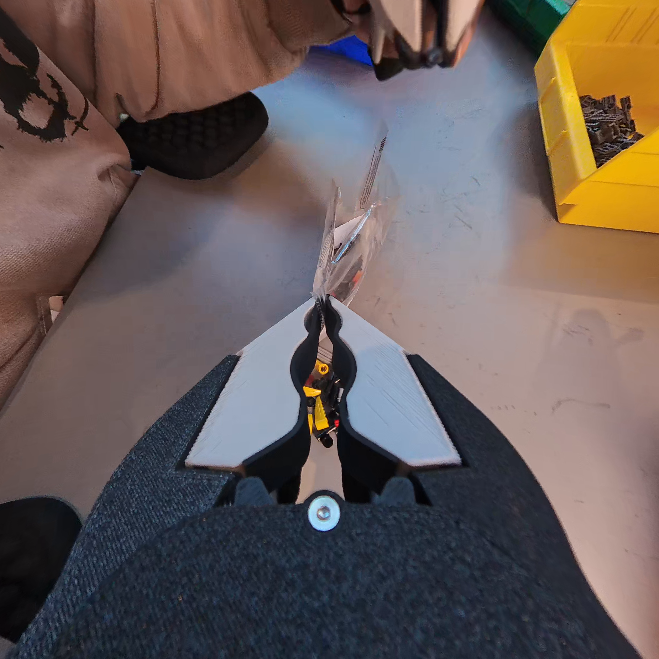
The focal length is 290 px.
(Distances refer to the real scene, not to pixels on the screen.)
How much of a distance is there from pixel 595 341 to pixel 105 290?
409 mm

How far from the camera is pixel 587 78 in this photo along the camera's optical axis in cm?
31.3

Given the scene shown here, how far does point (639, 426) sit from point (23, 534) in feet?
1.321

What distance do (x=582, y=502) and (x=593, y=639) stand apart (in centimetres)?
20.3

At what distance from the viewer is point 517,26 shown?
38.0cm

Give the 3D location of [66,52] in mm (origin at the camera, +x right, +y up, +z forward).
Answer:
(-235, 247, 253)

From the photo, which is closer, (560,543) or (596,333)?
(560,543)

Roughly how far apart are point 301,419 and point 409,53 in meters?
0.136

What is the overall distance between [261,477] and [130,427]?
0.196 m

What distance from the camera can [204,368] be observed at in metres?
0.224

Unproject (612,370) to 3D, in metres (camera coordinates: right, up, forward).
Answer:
(0.213, -0.031, 0.218)

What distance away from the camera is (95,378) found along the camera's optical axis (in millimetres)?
222

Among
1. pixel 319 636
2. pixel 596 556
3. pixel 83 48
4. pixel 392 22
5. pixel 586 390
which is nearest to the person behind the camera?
pixel 319 636

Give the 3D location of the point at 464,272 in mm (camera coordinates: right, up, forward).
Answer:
(118, 50, 253)

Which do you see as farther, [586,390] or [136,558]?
[586,390]

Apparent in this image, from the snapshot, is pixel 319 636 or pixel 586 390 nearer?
pixel 319 636

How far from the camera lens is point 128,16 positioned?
0.242m

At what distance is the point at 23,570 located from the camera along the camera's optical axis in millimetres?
161

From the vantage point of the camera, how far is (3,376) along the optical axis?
0.215 metres

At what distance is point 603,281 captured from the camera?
0.247 meters

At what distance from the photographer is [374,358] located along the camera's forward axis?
9.5cm

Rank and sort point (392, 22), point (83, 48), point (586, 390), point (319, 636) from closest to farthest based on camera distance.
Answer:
point (319, 636) < point (392, 22) < point (586, 390) < point (83, 48)

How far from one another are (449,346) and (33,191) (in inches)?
13.60
